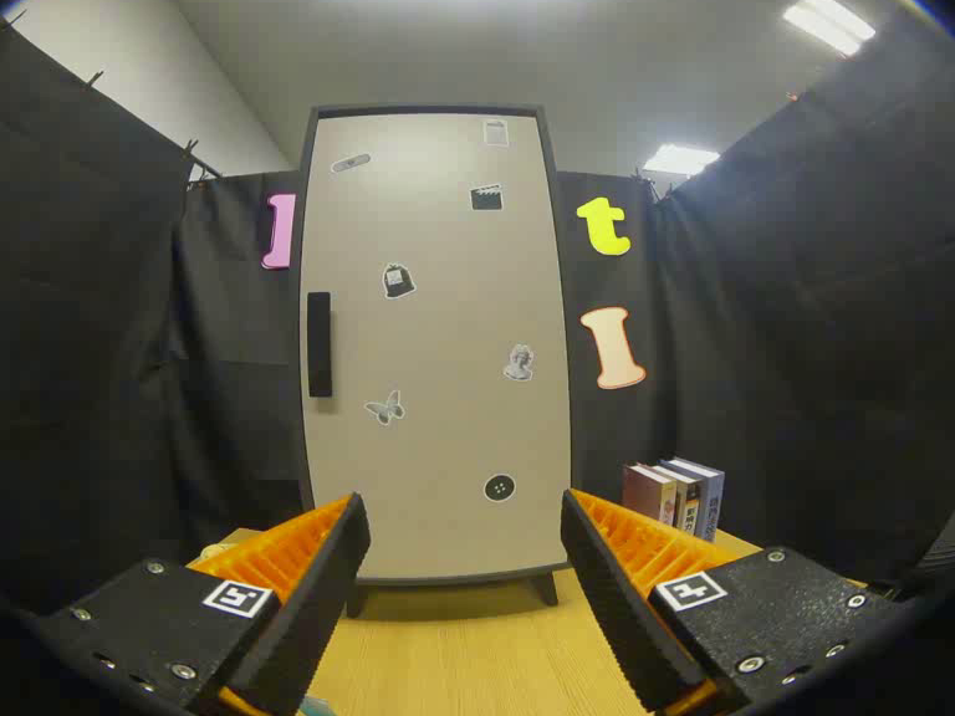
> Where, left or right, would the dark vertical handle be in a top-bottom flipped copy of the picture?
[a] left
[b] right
a
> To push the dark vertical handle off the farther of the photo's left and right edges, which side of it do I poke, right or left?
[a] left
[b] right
a
